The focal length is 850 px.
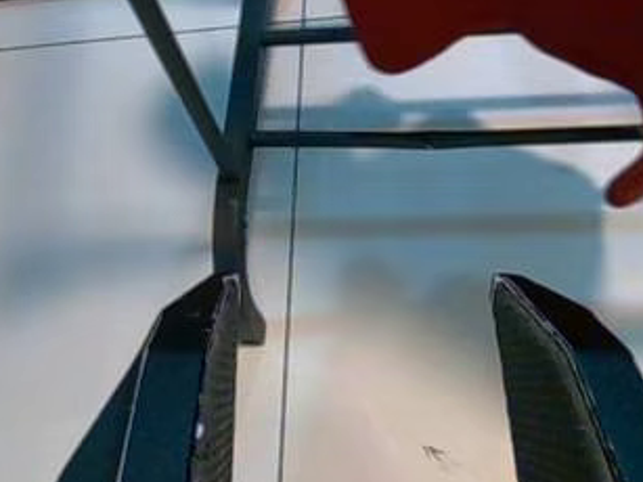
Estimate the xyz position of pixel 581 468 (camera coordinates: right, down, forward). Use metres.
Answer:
(0.025, 0.022, 0.082)

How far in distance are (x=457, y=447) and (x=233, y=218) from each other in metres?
0.28

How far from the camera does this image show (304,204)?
0.83m

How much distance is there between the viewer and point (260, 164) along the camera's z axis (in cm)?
86.3

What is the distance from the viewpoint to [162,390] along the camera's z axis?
8.3 centimetres

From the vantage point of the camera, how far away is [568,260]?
775 mm

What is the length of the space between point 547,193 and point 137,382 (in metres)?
0.76

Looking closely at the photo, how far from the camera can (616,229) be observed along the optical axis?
78.8cm

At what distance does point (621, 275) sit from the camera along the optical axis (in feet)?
2.53

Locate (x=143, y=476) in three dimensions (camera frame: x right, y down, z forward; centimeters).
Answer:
(-1.6, 2.0, 7.4)

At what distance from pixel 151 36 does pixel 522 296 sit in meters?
0.46

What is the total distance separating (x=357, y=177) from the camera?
839mm

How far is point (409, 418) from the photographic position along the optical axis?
748 mm

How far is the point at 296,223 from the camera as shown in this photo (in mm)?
829

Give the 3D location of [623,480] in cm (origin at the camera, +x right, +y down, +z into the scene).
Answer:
(2.6, 2.1, 7.5)
